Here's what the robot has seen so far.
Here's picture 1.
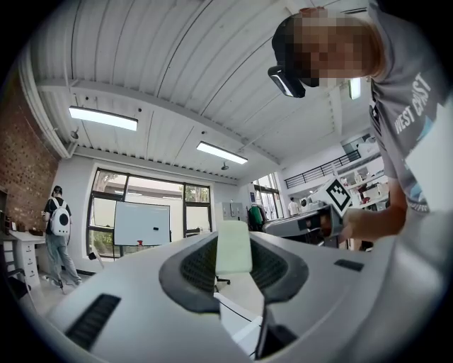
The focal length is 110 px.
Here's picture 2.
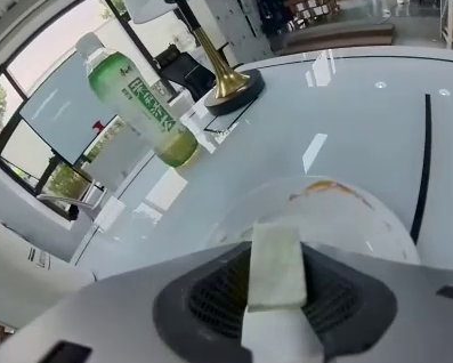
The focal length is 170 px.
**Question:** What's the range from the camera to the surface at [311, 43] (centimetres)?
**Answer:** about 215 cm

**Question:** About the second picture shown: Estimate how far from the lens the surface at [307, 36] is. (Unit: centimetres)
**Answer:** about 212 cm

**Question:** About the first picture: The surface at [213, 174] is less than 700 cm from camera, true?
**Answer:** yes

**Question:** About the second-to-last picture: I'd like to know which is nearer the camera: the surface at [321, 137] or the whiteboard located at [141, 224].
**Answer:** the whiteboard located at [141, 224]

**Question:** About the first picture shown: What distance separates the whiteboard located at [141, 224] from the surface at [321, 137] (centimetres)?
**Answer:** about 485 cm

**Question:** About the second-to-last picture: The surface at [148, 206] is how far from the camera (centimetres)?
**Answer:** about 202 cm

